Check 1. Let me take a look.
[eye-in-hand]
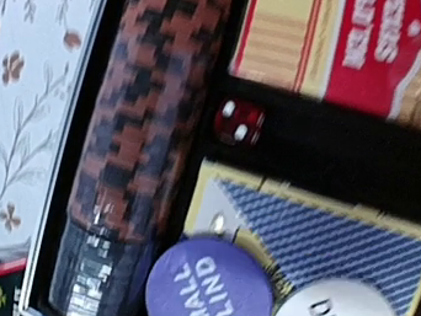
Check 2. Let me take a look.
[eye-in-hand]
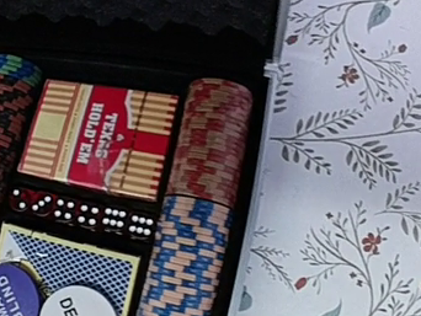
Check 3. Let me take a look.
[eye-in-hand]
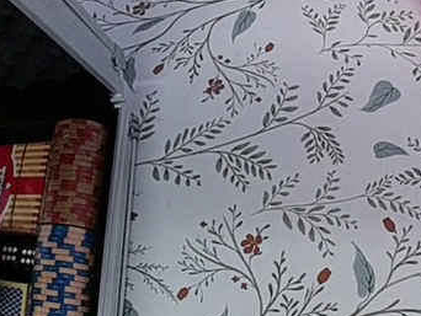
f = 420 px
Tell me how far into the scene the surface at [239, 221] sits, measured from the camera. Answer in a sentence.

The range from the camera to the surface at [239, 221] is 255 mm.

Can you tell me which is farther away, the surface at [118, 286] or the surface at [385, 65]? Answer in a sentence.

Ranking the surface at [118, 286] and the surface at [385, 65] by depth, the farther comes out as the surface at [385, 65].

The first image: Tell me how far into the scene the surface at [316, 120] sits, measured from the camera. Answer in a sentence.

The image puts the surface at [316, 120] at a depth of 150 mm.

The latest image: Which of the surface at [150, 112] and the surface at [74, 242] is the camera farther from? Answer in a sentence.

Between the surface at [150, 112] and the surface at [74, 242], the greater distance from the camera belongs to the surface at [150, 112].

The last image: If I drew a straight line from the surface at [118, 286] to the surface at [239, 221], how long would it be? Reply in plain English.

Straight-line distance, the surface at [118, 286] to the surface at [239, 221]: 82 mm.

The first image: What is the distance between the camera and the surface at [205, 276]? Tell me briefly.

The surface at [205, 276] sits 143 mm from the camera.

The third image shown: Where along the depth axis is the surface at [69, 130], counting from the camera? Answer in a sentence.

From where the picture was taken, the surface at [69, 130] is about 249 mm away.

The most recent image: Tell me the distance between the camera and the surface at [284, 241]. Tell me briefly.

The scene depth at the surface at [284, 241] is 245 mm.

